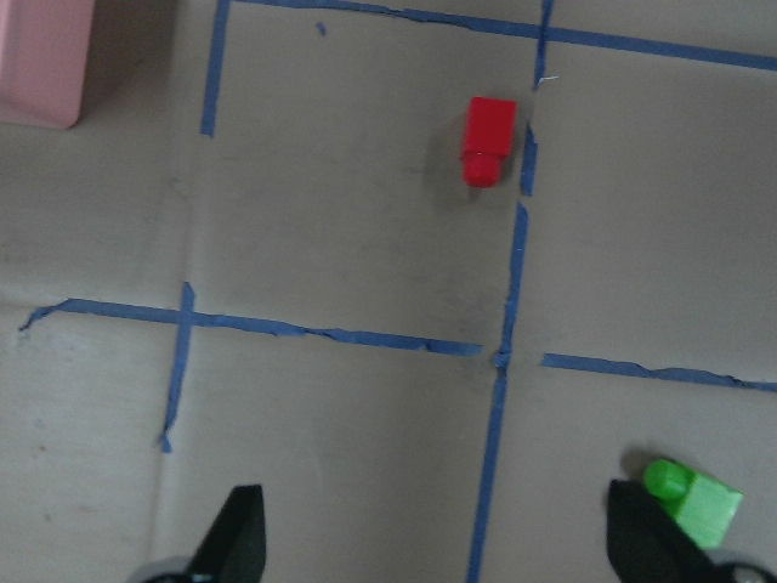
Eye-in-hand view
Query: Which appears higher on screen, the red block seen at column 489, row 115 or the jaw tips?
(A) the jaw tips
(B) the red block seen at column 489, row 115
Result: B
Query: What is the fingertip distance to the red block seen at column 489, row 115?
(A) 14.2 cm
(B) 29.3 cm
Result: B
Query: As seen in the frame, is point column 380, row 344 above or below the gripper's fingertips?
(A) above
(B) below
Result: A
